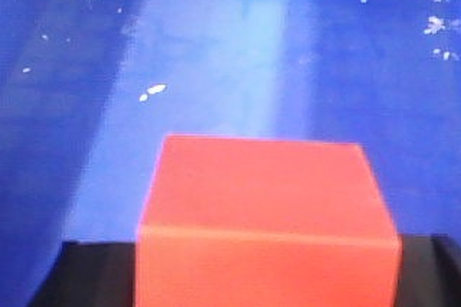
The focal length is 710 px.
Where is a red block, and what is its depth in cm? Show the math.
Position in the image: (267, 291)
Opposite edges: (134, 287), (395, 300)
Size in the image = √((395 - 134)² + (300 - 287)²) = 261 px
Real size ≈ 3.4 cm
Depth = focal length · real size / size in the image = 710 · 3.4 / 261 = 9.2 cm
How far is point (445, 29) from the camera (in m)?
0.54
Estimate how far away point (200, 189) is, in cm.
10.3
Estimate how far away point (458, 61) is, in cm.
50.9
